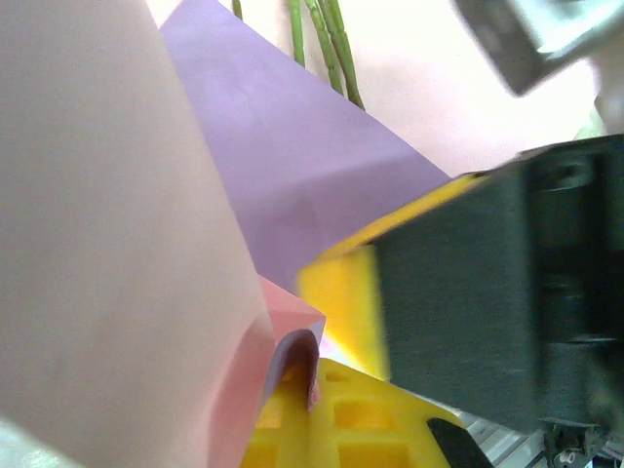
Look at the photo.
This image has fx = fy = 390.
Identify the one closer to the camera: the spot at (361, 314) or the spot at (248, 18).
(a) the spot at (361, 314)
(b) the spot at (248, 18)
a
How much farther into the scene does the spot at (311, 192) lie than the spot at (371, 347)?
(a) 1.1 cm
(b) 5.1 cm
(c) 10.9 cm
(d) 2.4 cm
c
Depth estimate for the spot at (429, 316), please.
(a) 8.9 cm
(b) 5.8 cm
a
please estimate depth for the spot at (517, 368)
(a) 8.4 cm
(b) 4.7 cm
(c) 2.6 cm
(d) 1.5 cm
a
Compute the depth of the spot at (452, 237) in camera coordinates.
(a) 2.9 cm
(b) 5.0 cm
(c) 8.5 cm
(d) 1.7 cm
c
Judging from the image, how far is the spot at (248, 18) from the spot at (371, 347)?
(a) 9.1 cm
(b) 16.5 cm
b
I'd like to know the distance between the spot at (361, 314) and the spot at (429, 316).
1.6 cm
